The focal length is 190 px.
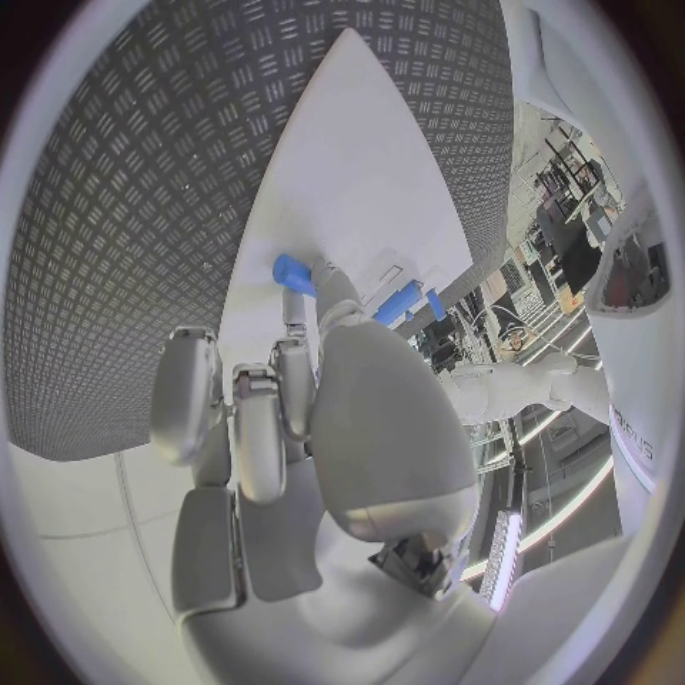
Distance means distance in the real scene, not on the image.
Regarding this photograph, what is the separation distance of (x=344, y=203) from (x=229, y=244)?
0.066m

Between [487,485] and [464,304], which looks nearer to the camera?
[464,304]

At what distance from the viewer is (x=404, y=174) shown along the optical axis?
94 millimetres

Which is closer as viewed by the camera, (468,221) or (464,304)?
(468,221)

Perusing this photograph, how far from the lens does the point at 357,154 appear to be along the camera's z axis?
74 mm

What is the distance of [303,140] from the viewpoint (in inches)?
2.37

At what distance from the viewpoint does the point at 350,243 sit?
0.126 m

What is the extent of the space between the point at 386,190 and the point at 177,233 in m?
0.114

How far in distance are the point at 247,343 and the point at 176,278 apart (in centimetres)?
9.1

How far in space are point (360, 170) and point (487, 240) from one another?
309 mm

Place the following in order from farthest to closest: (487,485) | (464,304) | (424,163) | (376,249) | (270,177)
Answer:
(487,485)
(464,304)
(376,249)
(424,163)
(270,177)

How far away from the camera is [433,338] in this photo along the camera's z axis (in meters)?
1.853

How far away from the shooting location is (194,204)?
0.061 metres

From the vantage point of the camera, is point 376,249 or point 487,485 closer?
point 376,249

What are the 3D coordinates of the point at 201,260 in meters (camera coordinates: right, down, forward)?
(-0.073, -0.035, 0.085)

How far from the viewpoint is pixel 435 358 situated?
6.200 ft

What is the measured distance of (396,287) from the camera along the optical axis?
186 mm

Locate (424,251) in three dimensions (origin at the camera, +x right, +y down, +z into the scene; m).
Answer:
(0.094, -0.077, 0.183)

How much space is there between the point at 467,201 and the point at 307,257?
6.40 inches

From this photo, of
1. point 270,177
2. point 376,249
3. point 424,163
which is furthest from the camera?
point 376,249

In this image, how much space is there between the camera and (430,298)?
0.940 feet

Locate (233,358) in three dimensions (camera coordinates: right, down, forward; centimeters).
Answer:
(-10.4, 1.4, 17.5)
